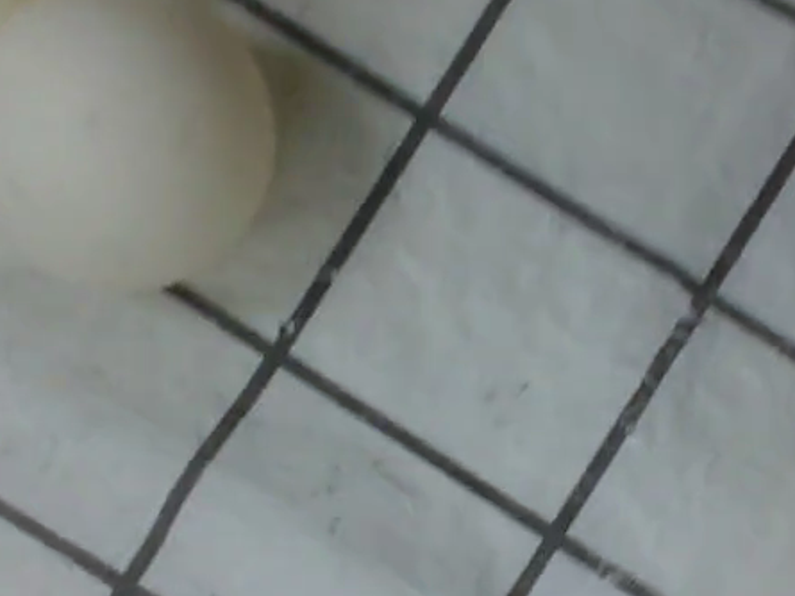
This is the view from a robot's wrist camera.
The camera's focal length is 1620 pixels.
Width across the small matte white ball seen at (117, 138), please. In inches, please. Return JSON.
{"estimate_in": 1.5}
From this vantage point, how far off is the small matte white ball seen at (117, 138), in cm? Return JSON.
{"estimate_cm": 20.0}
